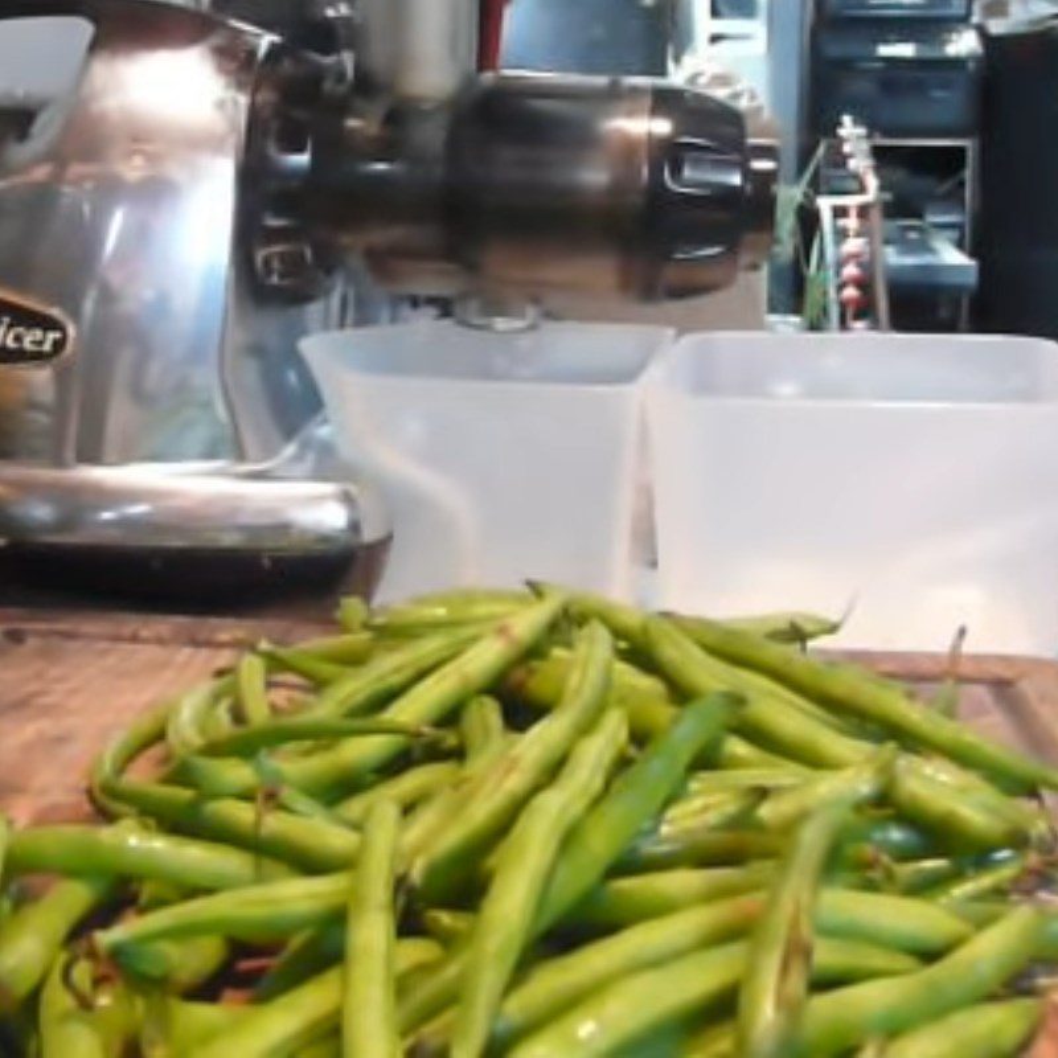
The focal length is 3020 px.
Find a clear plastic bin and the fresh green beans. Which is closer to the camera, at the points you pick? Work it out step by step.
Clear plastic bin: at (495, 446), depth: about 111.3 cm
Fresh green beans: at (414, 705), depth: about 89.5 cm
Comparison: 89.5 < 111.3
Closer: fresh green beans
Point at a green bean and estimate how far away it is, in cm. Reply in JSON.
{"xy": [749, 878], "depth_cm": 79.2}
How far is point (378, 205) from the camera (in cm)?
112.8
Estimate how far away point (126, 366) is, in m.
1.09
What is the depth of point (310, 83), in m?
1.13
